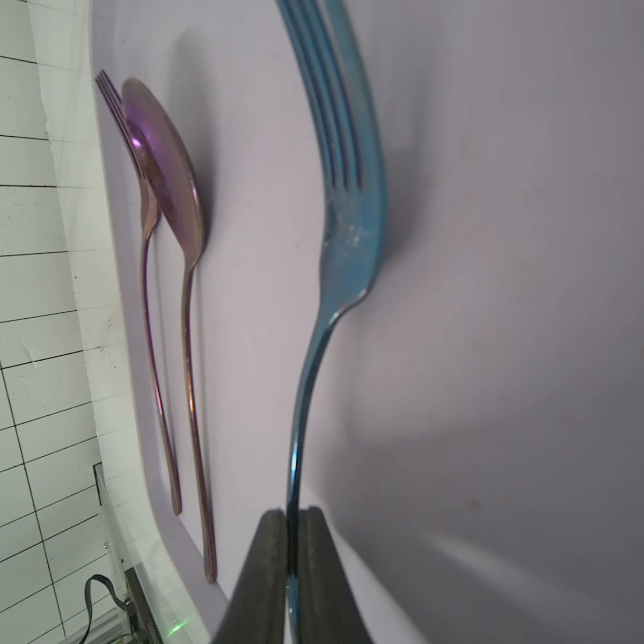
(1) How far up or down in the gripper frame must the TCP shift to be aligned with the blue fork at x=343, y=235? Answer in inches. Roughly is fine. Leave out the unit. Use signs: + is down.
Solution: -3
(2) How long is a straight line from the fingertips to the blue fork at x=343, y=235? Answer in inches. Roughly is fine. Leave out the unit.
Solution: 3
